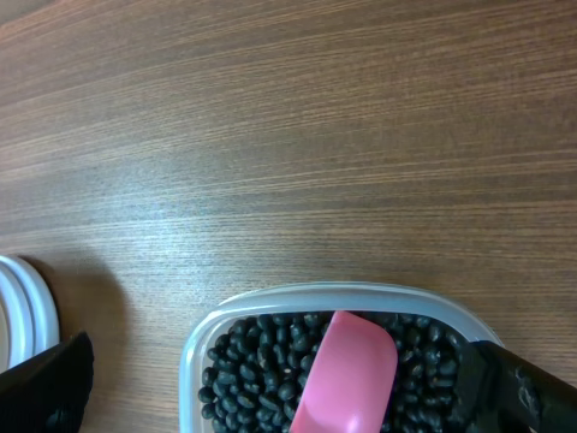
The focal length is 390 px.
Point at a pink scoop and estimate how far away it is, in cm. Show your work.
Pixel: (346, 395)
Edge pixels: (311, 369), (388, 396)
Span in the image = sqrt((388 - 311)^2 + (396 - 369)^2) = 82 px
Physical span: about 3.6 cm
Distance from the camera = focal length * physical span / span in the image = 390 * 3.6 / 82 = 17.1 cm
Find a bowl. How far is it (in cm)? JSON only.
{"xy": [314, 296], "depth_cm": 18.7}
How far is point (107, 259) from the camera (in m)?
0.329
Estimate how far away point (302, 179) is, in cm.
27.0
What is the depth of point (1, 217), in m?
0.386
